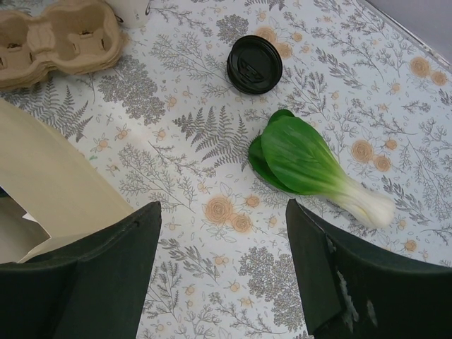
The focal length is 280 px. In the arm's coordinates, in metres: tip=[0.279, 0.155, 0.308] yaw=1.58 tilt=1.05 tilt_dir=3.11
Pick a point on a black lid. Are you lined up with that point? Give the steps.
Black lid: at (255, 63)
Going straight down, the gripper lands at: (212, 217)
Gap right in the picture ≈ 0.066 m
Gap up in the picture ≈ 0.250 m
Picture right, in the arm's axes = (cos(yaw), sin(yaw)) = (cos(1.58), sin(1.58)) = (-0.009, 1.000)
Picture up, in the arm's axes = (-sin(yaw), cos(yaw)) = (-1.000, -0.009)
Move = gap right * picture right + gap up * picture up = 0.066 * (-0.009, 1.000) + 0.250 * (-1.000, -0.009) = (-0.251, 0.064) m
Goal = tip + move = (0.279, 0.155) + (-0.251, 0.064) = (0.028, 0.219) m
Length of the move = sqrt((-0.251)^2 + 0.064^2) = 0.259 m
Lined up (within 0.02 m)? 0.259 >= 0.02, so no
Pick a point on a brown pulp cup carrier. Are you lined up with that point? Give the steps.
Brown pulp cup carrier: at (74, 38)
Going straight down, the gripper lands at: (212, 217)
Gap right in the picture ≈ -0.225 m
Gap up in the picture ≈ 0.281 m
Picture right, in the arm's axes = (cos(yaw), sin(yaw)) = (cos(1.58), sin(1.58)) = (-0.009, 1.000)
Picture up, in the arm's axes = (-sin(yaw), cos(yaw)) = (-1.000, -0.009)
Move = gap right * picture right + gap up * picture up = -0.225 * (-0.009, 1.000) + 0.281 * (-1.000, -0.009) = (-0.279, -0.228) m
Goal = tip + move = (0.279, 0.155) + (-0.279, -0.228) = (0.000, -0.073) m
Length of the move = sqrt((-0.279)^2 + (-0.228)^2) = 0.360 m
Lined up (within 0.02 m)? 0.360 >= 0.02, so no
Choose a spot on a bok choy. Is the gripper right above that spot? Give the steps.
Bok choy: at (291, 155)
Going straight down, the gripper lands at: (212, 217)
Gap right in the picture ≈ 0.109 m
Gap up in the picture ≈ 0.086 m
Picture right, in the arm's axes = (cos(yaw), sin(yaw)) = (cos(1.58), sin(1.58)) = (-0.009, 1.000)
Picture up, in the arm's axes = (-sin(yaw), cos(yaw)) = (-1.000, -0.009)
Move = gap right * picture right + gap up * picture up = 0.109 * (-0.009, 1.000) + 0.086 * (-1.000, -0.009) = (-0.087, 0.108) m
Goal = tip + move = (0.279, 0.155) + (-0.087, 0.108) = (0.192, 0.263) m
Length of the move = sqrt((-0.087)^2 + 0.108^2) = 0.139 m
Lined up (within 0.02 m)? 0.139 >= 0.02, so no
